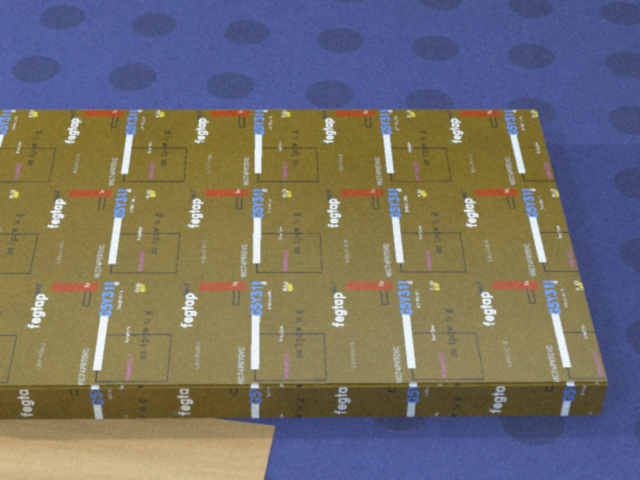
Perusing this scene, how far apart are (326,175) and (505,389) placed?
0.431 feet

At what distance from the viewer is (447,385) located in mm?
450

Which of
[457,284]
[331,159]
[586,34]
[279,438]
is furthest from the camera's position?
[586,34]

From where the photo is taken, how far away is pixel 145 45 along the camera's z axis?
63.8 cm

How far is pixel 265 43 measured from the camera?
2.106ft

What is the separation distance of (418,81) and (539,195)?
0.116m

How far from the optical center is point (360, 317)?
0.473m

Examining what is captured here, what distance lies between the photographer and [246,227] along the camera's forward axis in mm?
510

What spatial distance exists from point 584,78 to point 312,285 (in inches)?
8.41

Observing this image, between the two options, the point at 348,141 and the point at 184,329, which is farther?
the point at 348,141

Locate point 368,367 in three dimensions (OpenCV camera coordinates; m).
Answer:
(0.017, 0.045, 0.455)

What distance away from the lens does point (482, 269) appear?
1.622 ft

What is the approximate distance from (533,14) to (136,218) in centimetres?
26.4

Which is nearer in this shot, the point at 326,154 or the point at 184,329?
the point at 184,329

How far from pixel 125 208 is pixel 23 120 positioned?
0.078 meters

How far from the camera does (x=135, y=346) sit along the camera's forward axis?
1.510 feet

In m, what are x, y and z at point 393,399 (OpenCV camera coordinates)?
(0.026, 0.056, 0.454)

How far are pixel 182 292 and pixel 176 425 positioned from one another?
53mm

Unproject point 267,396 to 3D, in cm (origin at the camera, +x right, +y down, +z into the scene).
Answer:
(-1.8, 5.5, 45.1)

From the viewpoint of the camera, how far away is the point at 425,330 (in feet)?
1.539

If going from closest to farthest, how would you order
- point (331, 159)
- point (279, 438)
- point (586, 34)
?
point (279, 438)
point (331, 159)
point (586, 34)

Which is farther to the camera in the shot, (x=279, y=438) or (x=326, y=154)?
(x=326, y=154)

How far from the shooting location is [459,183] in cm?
53.4
